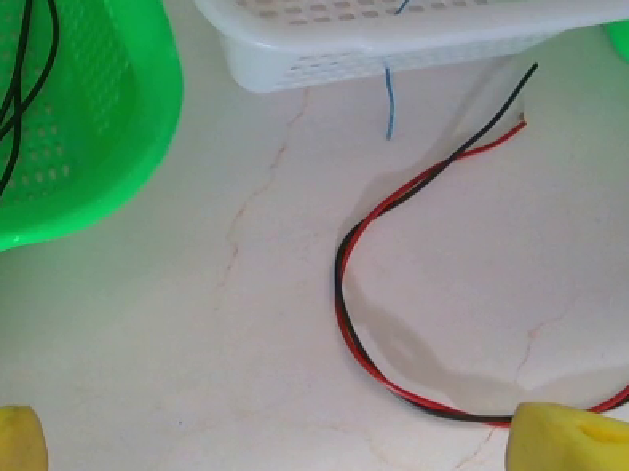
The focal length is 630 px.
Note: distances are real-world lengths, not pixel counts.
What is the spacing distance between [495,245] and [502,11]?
5.27 inches

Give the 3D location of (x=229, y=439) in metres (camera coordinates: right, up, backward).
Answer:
(-0.039, -0.093, -0.288)

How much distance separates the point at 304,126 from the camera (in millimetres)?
349

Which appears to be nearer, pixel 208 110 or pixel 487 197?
pixel 208 110

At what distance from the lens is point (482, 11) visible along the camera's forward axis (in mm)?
270

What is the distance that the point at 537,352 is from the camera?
34.3 centimetres

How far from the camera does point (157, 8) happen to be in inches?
9.30

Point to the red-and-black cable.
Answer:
(340, 281)

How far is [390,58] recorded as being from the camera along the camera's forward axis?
31.7 centimetres

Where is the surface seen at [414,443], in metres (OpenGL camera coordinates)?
(0.047, -0.099, -0.311)

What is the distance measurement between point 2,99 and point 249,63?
128mm

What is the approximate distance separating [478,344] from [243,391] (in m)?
0.125

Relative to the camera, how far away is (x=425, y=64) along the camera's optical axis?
1.175 feet

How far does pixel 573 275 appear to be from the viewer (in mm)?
364

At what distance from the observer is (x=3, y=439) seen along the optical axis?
80mm

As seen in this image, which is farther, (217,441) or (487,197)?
(487,197)

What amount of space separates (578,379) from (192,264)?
21.1 centimetres

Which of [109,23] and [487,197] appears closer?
[109,23]
